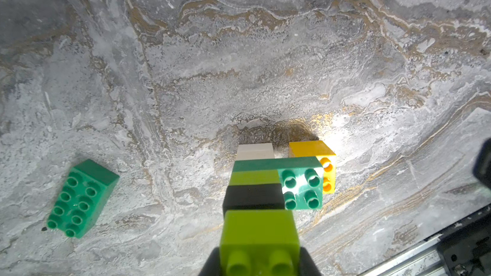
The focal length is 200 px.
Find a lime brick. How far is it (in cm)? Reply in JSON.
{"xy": [260, 238], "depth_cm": 7.4}
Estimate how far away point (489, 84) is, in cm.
18.4
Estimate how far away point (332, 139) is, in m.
0.192
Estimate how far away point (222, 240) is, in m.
0.074
